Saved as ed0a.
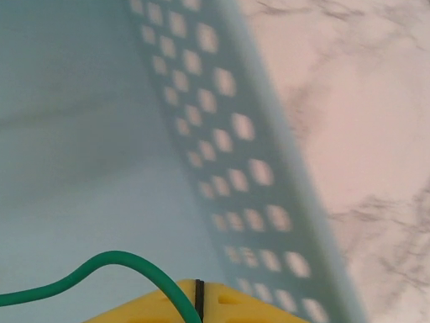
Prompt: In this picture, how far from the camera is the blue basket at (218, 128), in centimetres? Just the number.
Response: 12.0

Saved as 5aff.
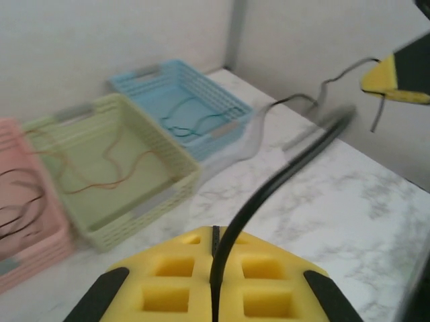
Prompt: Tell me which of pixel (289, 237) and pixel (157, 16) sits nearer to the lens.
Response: pixel (289, 237)

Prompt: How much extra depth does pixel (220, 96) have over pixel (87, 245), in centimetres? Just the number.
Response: 23.1

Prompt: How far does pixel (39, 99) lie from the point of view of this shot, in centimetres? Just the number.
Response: 55.2

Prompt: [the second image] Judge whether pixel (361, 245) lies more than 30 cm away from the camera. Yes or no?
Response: Yes.

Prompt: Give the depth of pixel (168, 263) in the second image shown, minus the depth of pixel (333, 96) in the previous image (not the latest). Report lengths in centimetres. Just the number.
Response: -13.1

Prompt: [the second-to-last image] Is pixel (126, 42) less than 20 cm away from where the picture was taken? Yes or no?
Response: Yes.

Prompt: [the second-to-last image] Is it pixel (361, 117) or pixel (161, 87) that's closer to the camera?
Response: pixel (161, 87)

